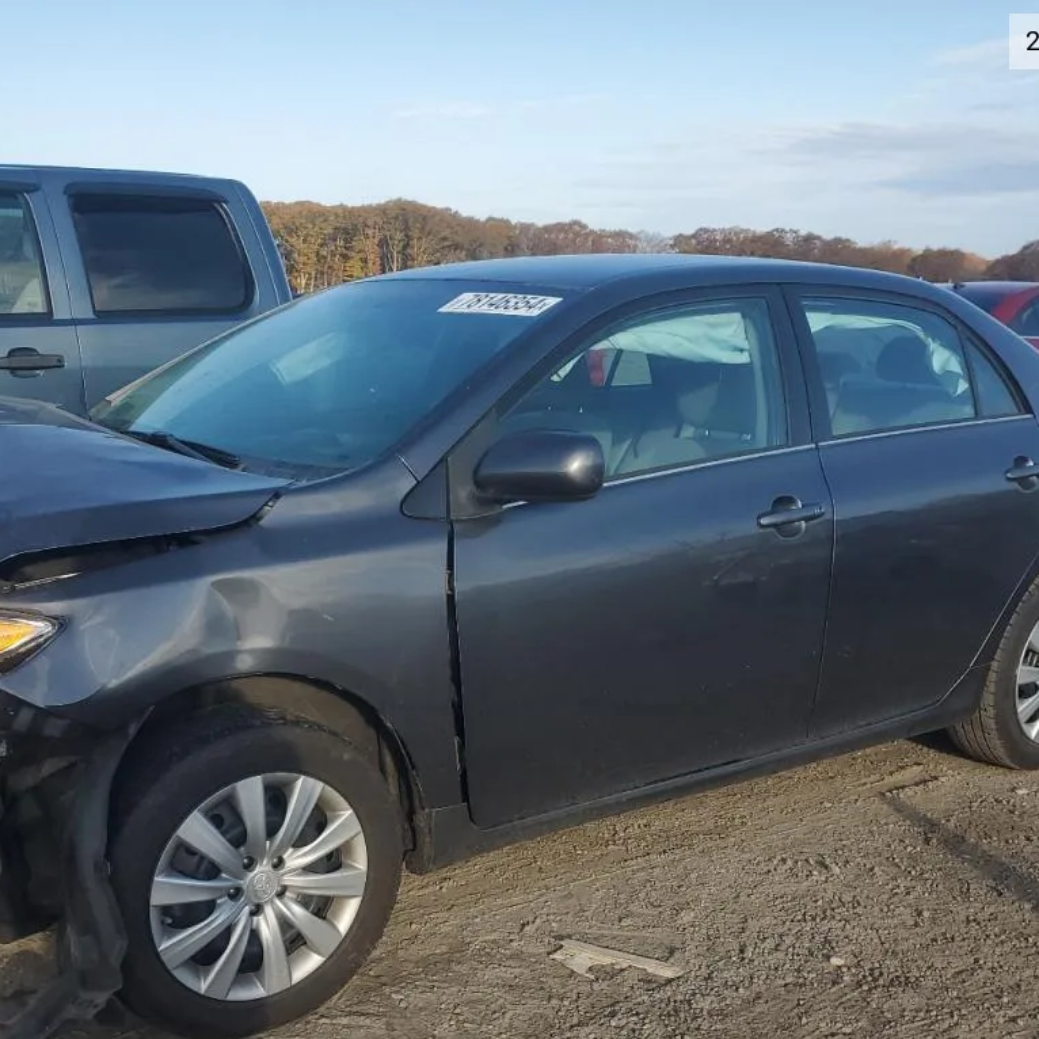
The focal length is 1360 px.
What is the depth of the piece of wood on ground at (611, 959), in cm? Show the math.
Opposite edges: (553, 950), (676, 979)
Actual span ~ 32.8 cm
Span in the image = sqrt((676 - 553)**2 + (979 - 950)**2) = 126 px
Distance = focal length * actual span / span in the image = 1360 * 32.8 / 126 = 354.0 cm
